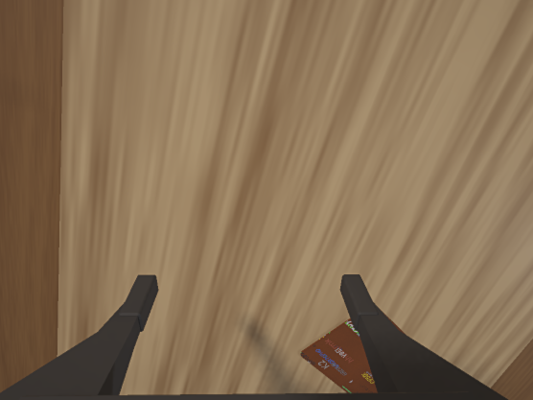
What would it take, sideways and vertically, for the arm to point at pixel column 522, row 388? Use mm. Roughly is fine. right by 175 millimeters, then down by 122 millimeters
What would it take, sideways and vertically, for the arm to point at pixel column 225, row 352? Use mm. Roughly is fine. left by 15 millimeters, then down by 86 millimeters
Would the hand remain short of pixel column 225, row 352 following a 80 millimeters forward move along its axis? no
